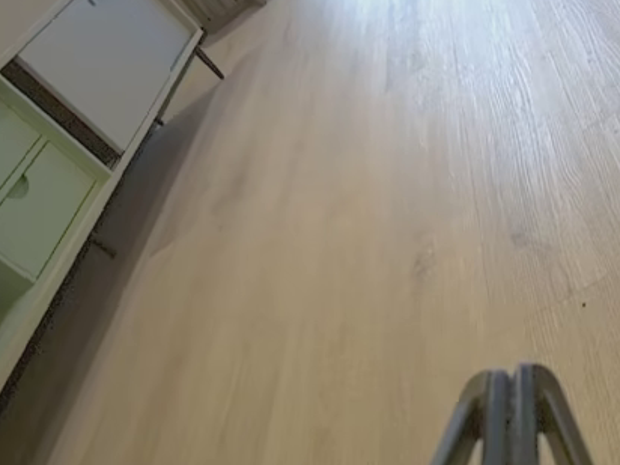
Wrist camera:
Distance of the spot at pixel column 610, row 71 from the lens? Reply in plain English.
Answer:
The depth of the spot at pixel column 610, row 71 is 1.07 metres.
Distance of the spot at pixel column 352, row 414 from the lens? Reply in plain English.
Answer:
The depth of the spot at pixel column 352, row 414 is 0.95 metres.
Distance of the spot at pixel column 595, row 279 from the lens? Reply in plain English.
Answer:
The depth of the spot at pixel column 595, row 279 is 0.79 metres.
